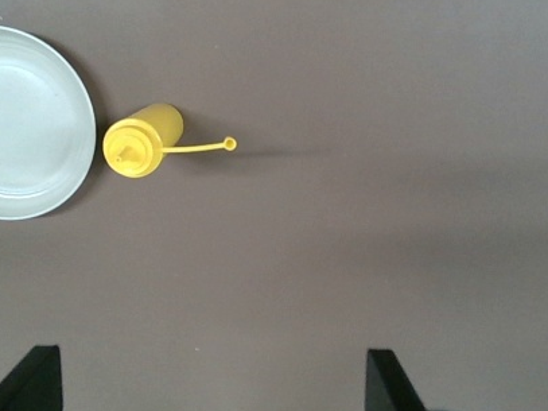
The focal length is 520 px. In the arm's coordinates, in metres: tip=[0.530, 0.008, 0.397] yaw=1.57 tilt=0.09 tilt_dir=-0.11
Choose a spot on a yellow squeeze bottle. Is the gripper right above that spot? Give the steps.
Yellow squeeze bottle: pixel (136, 142)
Spot straight below the gripper: (241, 149)
Gap right in the image ≈ -0.077 m
Gap up in the image ≈ 0.032 m
Image right, in the arm's axes = (cos(yaw), sin(yaw)) = (cos(1.57), sin(1.57)) = (0.001, 1.000)
Image up, in the arm's axes = (-sin(yaw), cos(yaw)) = (-1.000, 0.001)
Move = gap right × image right + gap up × image up = -0.077 × (0.001, 1.000) + 0.032 × (-1.000, 0.001) = (-0.032, -0.077) m
Target = tip + move = (0.530, 0.008) + (-0.032, -0.077) = (0.498, -0.069) m
Length of the move = √((-0.032)² + (-0.077)²) = 0.083 m
Lined up (within 0.02 m)? 0.083 ≥ 0.02, so no
